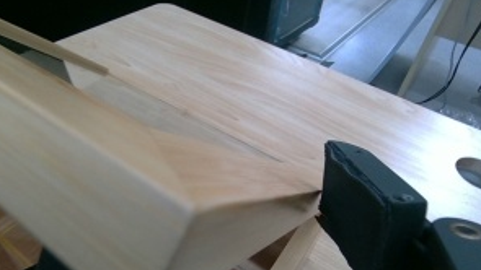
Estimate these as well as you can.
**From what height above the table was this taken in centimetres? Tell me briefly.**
The lens's height over the table is 26.1 centimeters.

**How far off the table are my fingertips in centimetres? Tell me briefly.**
The tool tip's height over the table is 18.0 centimeters.

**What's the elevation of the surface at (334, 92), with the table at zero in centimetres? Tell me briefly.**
Measured up from the table, the surface at (334, 92) is at 0.0 centimeters.

